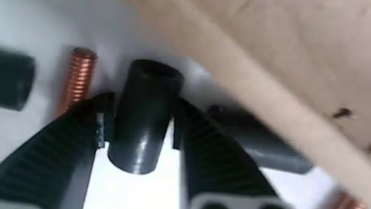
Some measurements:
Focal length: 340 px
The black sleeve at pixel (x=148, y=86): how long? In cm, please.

approximately 3.6 centimeters

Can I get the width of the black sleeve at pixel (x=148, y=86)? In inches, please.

approximately 0.7 inches

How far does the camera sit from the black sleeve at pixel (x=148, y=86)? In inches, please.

approximately 4.0 inches

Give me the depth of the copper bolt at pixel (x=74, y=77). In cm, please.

approximately 10.6 centimeters

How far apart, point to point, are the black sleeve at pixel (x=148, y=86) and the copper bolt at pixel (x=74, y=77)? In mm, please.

approximately 23 millimeters

